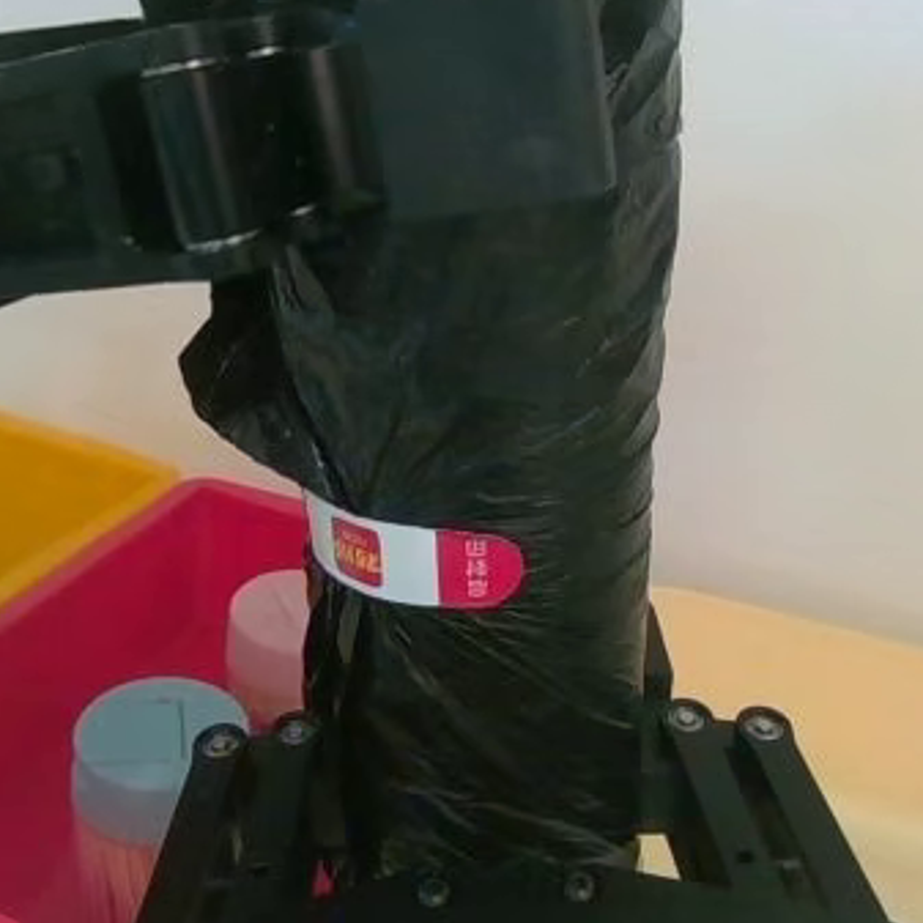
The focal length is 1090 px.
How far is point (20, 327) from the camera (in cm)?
58.8
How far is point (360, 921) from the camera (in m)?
0.11
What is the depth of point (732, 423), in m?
0.48
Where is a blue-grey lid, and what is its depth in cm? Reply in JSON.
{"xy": [138, 735], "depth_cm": 30.8}
